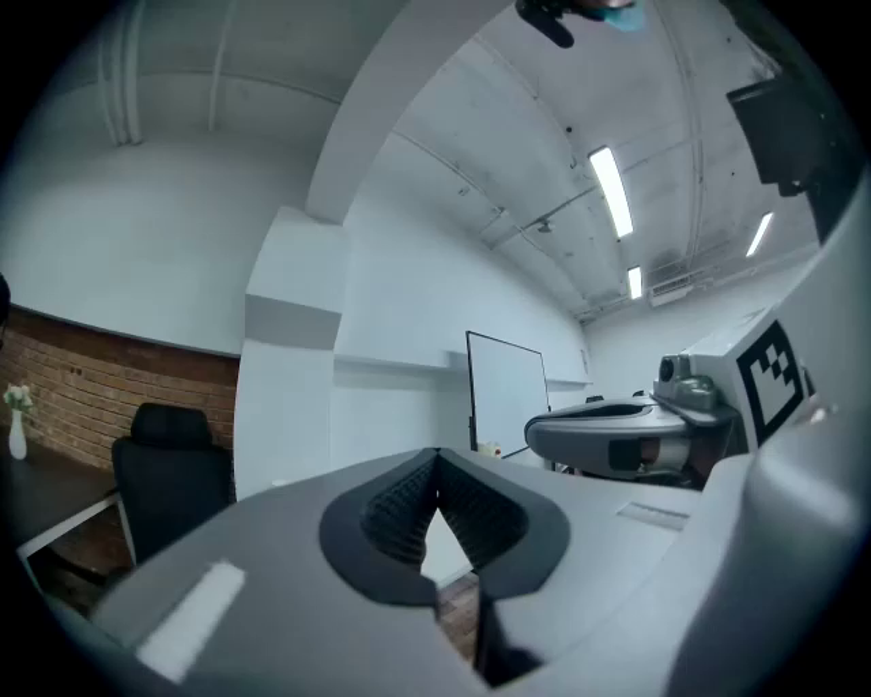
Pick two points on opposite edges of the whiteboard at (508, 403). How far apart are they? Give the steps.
Real span ≈ 86.5 cm
Edges: (505, 341), (511, 452)
Span in pixels = √((511 - 505)² + (452 - 341)²) = 111 px
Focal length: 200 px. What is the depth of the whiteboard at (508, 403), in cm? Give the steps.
Depth = focal length × real span / span in pixels = 200 × 86.5 / 111 = 155.9 cm
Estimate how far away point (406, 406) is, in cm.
128.9
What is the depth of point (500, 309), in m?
2.080
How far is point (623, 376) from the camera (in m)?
3.619
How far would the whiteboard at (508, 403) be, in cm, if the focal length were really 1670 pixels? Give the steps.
Depth = focal length × real span / span in pixels = 1670 × 86.5 / 111 = 1301.4 cm
